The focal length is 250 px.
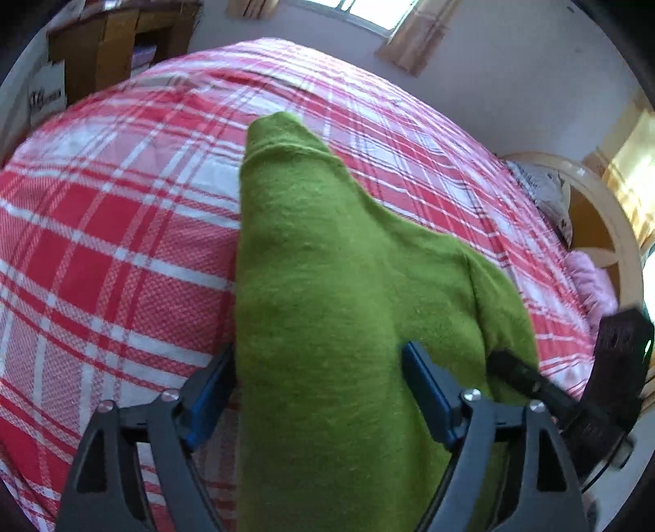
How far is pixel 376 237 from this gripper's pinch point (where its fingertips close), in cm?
6.7

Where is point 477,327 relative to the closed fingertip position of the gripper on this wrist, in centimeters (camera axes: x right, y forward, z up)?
(10.3, 0.8, 0.3)

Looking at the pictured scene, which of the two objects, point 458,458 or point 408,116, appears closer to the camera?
point 458,458

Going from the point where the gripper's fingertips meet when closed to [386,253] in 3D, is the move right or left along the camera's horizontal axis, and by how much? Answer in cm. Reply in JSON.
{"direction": "right", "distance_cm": 3.9}

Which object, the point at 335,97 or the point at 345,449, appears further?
the point at 335,97

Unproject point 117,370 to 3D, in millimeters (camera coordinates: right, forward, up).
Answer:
(-82, 72, -37)

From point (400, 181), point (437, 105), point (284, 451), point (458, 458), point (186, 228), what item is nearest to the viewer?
point (458, 458)

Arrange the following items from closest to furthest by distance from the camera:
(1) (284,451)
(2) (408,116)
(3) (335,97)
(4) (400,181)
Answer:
(1) (284,451)
(4) (400,181)
(3) (335,97)
(2) (408,116)

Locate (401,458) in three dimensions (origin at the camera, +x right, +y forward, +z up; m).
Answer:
(0.034, 0.080, -0.075)

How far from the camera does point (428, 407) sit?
0.255ft

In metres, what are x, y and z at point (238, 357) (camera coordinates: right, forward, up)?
(-0.028, 0.081, -0.028)

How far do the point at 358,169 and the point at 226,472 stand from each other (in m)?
0.27

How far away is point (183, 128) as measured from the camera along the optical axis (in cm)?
16.1

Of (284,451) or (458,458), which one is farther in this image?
(284,451)

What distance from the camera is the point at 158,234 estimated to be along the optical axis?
11.1 centimetres

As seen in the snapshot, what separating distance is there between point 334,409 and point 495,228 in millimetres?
396

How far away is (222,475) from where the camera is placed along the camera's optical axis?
0.07 m

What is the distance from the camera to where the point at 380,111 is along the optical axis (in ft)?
1.44

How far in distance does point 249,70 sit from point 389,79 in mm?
1804

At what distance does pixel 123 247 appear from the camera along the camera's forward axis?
97 millimetres

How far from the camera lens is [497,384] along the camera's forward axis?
0.12 metres

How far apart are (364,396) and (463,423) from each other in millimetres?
36

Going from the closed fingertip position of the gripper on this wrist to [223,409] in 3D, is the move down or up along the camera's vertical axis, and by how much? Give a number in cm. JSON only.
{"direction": "down", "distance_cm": 2.0}

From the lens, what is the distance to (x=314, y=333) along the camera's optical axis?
7.9cm

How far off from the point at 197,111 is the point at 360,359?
0.26 metres

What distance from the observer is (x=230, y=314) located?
0.361ft

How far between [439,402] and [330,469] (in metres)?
0.04
